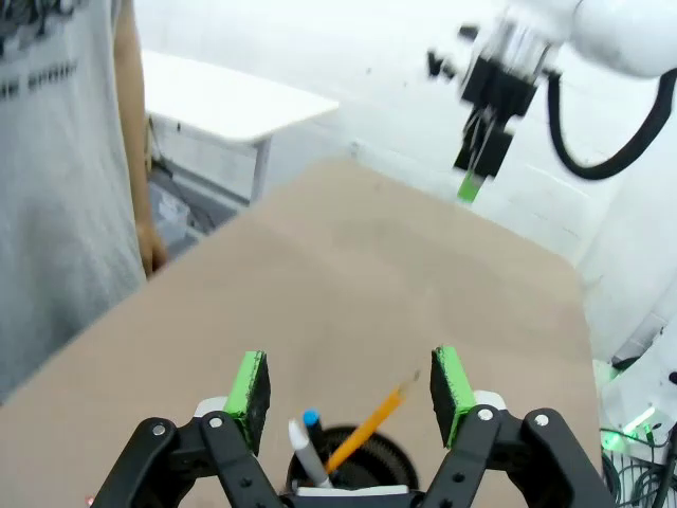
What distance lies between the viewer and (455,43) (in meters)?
1.327

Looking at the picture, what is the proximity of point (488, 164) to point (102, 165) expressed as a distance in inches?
17.72

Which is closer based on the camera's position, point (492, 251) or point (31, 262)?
point (31, 262)

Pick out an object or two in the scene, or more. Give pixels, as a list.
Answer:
- pen holder (394, 457)
- white pen (306, 455)
- orange pencil (370, 427)

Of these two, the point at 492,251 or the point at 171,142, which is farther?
the point at 171,142

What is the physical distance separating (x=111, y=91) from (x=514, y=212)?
1574 mm

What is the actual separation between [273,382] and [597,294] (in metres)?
1.761

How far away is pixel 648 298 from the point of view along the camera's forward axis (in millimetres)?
1418

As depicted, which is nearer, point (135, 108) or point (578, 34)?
point (578, 34)

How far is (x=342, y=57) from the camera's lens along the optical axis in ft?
5.041

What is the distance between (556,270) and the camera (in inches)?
26.62

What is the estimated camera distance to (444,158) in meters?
1.583

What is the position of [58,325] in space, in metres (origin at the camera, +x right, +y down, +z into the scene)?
(-0.344, 0.082, 0.380)

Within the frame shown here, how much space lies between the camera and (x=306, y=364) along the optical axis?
1.261 ft

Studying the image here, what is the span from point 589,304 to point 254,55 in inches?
80.40

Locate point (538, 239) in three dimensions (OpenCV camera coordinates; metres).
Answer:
(0.900, -0.086, 1.555)

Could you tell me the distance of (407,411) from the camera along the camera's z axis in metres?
0.365

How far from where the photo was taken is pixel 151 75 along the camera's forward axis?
1.089 metres
